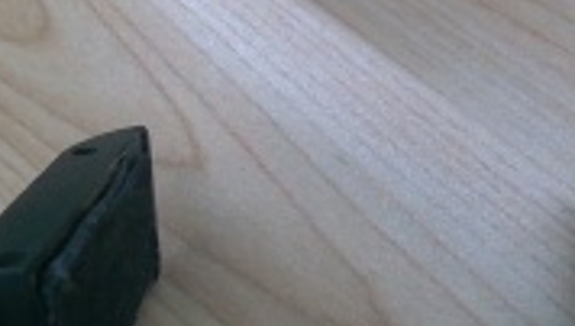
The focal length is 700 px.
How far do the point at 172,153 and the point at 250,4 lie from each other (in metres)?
0.032

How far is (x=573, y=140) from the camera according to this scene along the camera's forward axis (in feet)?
0.360

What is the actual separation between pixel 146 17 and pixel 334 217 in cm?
5.1

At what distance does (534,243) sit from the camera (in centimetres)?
10.3

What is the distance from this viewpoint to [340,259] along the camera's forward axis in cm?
10.3

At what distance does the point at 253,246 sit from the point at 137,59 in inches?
1.58

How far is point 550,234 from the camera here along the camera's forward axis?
0.338 ft

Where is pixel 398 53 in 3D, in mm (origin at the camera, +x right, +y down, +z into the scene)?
(19, -19, 119)

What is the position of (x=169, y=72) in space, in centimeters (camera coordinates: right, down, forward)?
(-2.0, -1.5, 12.0)

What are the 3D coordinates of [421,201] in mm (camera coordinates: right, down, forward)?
(21, 6, 107)

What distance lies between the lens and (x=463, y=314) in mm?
99

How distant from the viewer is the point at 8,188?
0.367ft

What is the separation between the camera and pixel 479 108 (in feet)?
0.372

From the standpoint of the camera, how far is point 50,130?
0.382 feet

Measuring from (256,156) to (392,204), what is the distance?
2.3 cm

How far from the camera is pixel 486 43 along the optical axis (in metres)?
0.119

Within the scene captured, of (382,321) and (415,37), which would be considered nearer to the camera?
(382,321)

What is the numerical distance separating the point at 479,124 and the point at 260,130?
36 mm

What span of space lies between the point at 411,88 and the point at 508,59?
0.71 inches
